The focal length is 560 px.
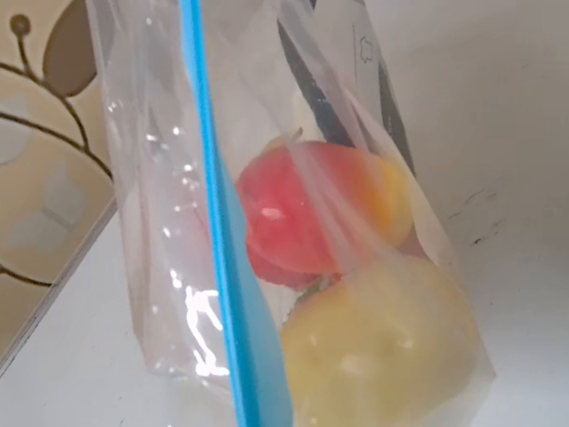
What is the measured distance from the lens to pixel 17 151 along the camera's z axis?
0.536m

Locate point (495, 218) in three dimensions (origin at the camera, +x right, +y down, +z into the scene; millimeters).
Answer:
(136, 6, 368)

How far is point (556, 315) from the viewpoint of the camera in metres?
0.323

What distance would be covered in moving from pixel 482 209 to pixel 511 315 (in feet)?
0.235

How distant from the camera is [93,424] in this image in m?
0.440

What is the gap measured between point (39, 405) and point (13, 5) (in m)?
0.323

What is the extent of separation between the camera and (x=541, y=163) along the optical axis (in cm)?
37.3

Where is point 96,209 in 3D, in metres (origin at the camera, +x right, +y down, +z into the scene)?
(-0.206, 0.000, 0.616)

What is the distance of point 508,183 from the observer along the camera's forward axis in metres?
0.376

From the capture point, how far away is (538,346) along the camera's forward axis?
1.047ft

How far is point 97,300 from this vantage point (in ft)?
1.648

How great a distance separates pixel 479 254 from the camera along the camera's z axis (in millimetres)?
361

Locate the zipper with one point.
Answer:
(205, 165)
